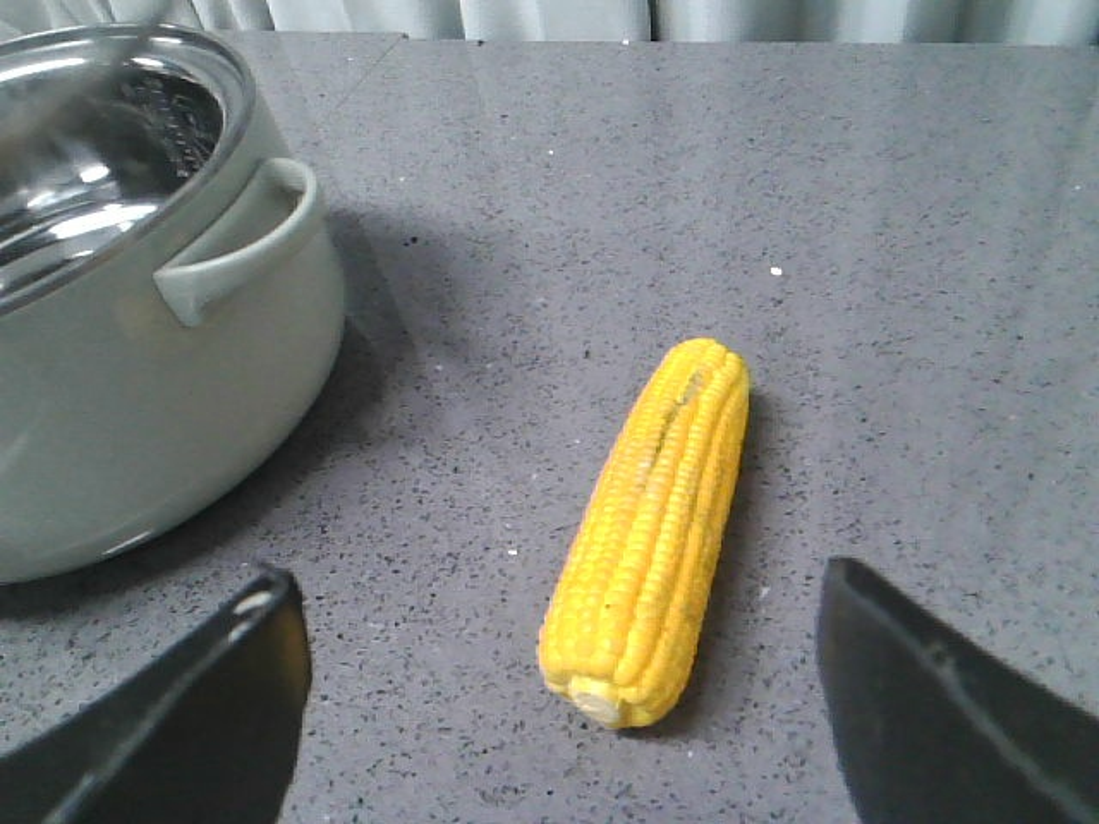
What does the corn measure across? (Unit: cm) 4.8
